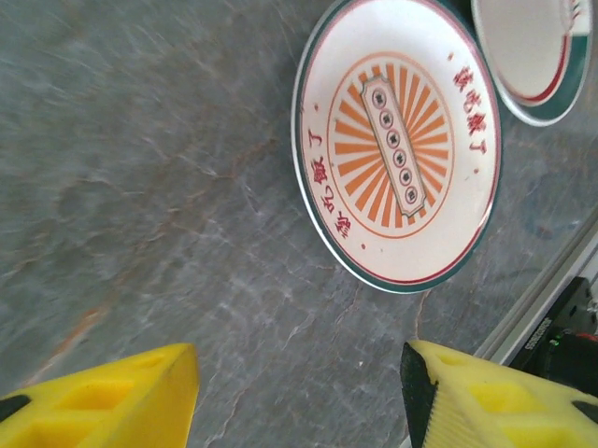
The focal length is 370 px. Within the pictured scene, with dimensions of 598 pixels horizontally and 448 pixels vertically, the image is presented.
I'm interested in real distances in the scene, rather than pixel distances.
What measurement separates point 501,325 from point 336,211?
21.2cm

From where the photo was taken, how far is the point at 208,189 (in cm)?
17.0

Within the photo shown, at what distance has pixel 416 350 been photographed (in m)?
0.083

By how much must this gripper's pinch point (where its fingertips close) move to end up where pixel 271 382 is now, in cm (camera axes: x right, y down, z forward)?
(-1.3, 4.8, 10.0)

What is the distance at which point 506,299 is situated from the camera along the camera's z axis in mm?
314

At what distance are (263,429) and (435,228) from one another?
164 mm

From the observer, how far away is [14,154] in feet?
0.431

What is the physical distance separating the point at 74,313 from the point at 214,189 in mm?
76

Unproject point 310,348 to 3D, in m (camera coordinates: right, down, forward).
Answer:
(0.009, 0.069, 0.206)

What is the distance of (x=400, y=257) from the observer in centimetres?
22.7

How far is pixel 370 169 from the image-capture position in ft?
0.708

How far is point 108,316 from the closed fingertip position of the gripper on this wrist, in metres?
0.096

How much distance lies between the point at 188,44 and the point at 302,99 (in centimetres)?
5.6

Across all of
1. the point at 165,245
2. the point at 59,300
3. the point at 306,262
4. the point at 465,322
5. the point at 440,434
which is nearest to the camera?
the point at 440,434

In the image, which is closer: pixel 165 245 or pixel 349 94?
pixel 165 245

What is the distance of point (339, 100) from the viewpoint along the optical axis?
0.659 feet

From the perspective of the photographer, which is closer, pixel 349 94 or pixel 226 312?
pixel 226 312

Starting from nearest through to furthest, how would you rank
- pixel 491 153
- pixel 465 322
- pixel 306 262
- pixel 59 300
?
1. pixel 59 300
2. pixel 306 262
3. pixel 491 153
4. pixel 465 322

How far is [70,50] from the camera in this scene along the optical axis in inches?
5.47

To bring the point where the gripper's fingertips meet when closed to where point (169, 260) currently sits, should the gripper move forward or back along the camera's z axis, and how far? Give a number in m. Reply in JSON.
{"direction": "forward", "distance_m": 0.069}

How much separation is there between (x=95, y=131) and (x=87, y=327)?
7.8 centimetres

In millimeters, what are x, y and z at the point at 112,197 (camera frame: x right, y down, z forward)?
(-74, -11, 149)

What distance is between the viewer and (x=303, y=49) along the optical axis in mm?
194

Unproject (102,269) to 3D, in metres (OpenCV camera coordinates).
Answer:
(-0.078, 0.018, 0.148)

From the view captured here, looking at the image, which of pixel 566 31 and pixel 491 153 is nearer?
pixel 491 153

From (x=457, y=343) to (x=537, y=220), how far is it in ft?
0.487

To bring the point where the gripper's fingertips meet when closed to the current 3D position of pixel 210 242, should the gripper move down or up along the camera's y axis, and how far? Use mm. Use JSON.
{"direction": "up", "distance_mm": 27}
